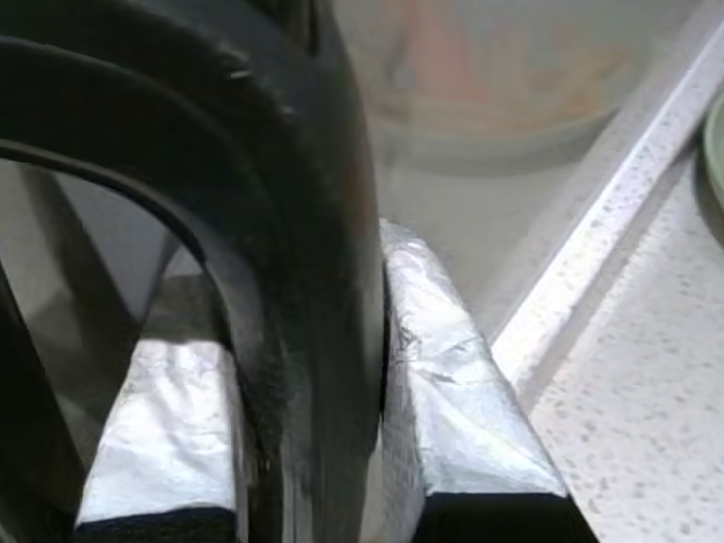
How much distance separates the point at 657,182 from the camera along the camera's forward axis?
1.092ft

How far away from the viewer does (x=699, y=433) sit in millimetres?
289

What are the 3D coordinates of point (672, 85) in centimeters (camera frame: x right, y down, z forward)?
(13.9, -8.5, 37.5)

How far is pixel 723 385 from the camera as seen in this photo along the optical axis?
305mm

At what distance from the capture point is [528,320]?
0.267 metres

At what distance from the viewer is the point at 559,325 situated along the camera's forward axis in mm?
270

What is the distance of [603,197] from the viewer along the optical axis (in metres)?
0.314

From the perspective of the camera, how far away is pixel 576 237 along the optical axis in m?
0.299

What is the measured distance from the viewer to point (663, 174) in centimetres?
33.7

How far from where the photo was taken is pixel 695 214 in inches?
14.49

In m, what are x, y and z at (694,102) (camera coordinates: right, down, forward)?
(0.144, -0.074, 0.364)
